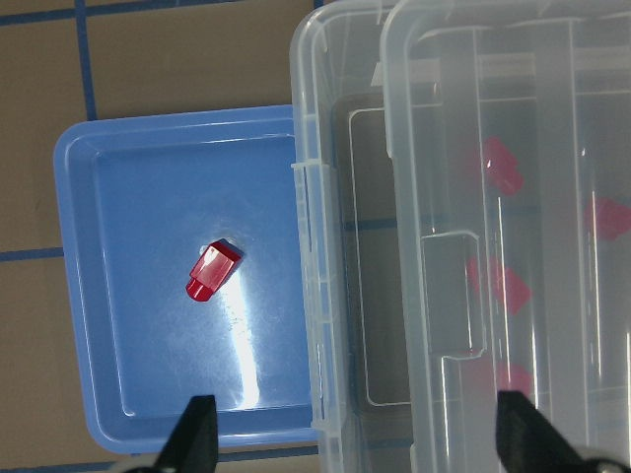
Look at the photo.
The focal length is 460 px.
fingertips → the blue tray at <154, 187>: 14.6 in.
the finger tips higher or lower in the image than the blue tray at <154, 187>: Lower.
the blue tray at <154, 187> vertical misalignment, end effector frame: Up: 2.9 in.
